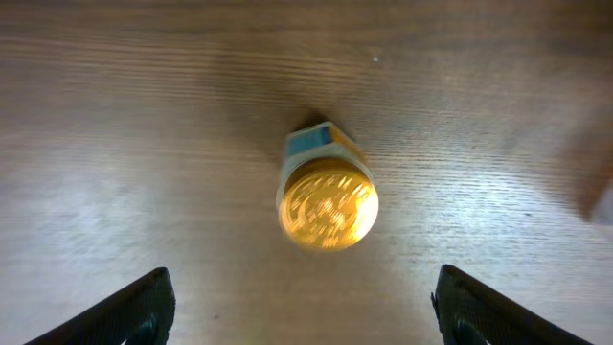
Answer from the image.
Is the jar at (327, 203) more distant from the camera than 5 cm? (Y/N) Y.
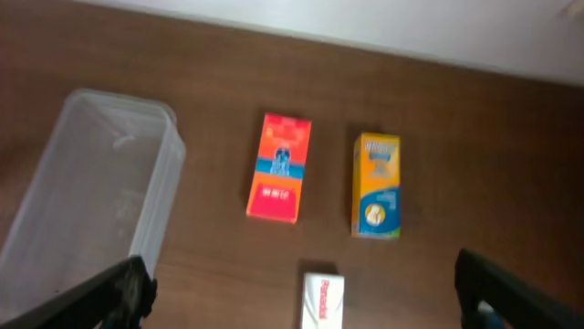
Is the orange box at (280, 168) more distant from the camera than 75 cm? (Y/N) N.
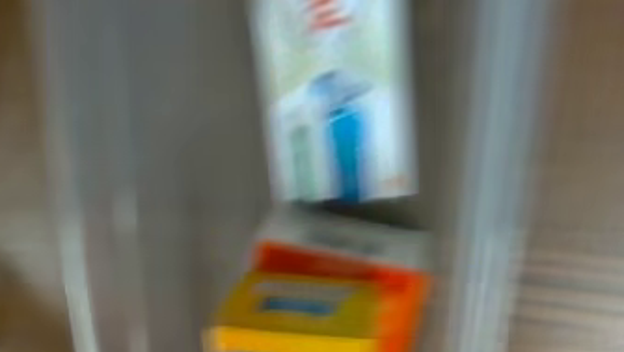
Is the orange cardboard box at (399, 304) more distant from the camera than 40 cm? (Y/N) N.
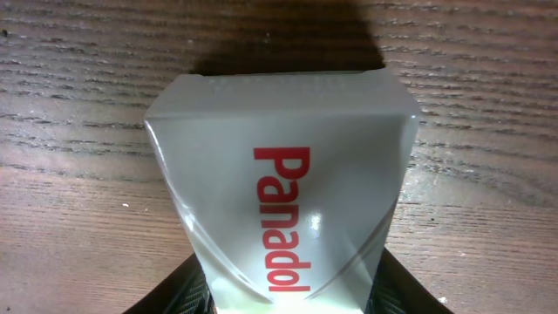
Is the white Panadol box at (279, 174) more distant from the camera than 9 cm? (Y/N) N.
